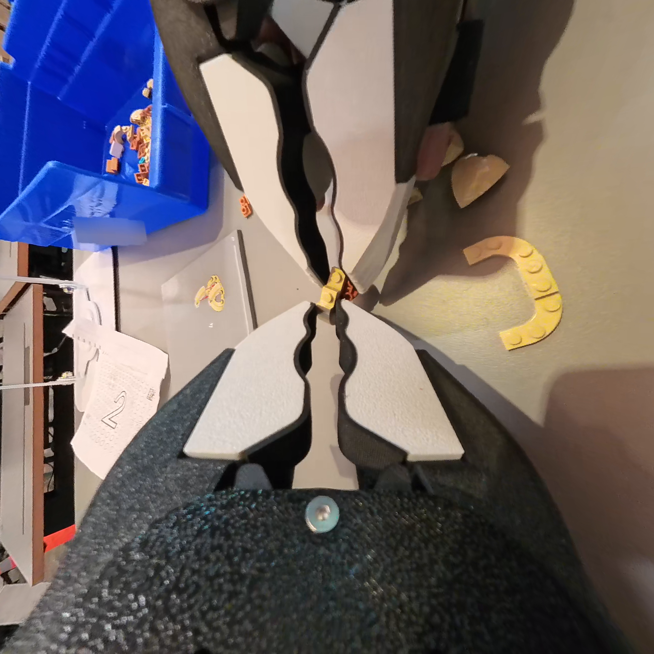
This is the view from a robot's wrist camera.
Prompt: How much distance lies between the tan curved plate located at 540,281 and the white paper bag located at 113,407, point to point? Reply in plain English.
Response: From the tan curved plate located at 540,281 to the white paper bag located at 113,407 it is 41 centimeters.

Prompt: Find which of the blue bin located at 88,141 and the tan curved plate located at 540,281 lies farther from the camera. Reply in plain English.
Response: Comparing how far the blue bin located at 88,141 and the tan curved plate located at 540,281 are from the camera, the farther is the blue bin.

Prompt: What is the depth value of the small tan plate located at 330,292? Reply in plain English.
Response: The small tan plate located at 330,292 appears at a camera distance of 13 centimeters.

